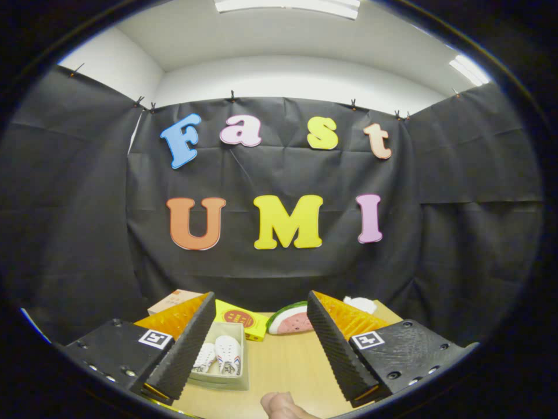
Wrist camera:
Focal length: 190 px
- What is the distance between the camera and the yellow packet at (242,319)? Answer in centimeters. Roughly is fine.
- Approximately 60 centimeters.
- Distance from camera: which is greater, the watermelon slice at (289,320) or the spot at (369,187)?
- The spot at (369,187).
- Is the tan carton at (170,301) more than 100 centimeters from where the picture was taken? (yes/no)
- No.
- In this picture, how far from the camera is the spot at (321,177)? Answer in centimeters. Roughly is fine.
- Approximately 93 centimeters.
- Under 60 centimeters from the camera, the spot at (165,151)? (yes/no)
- No.
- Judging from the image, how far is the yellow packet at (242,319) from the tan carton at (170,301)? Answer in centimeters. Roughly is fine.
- Approximately 33 centimeters.
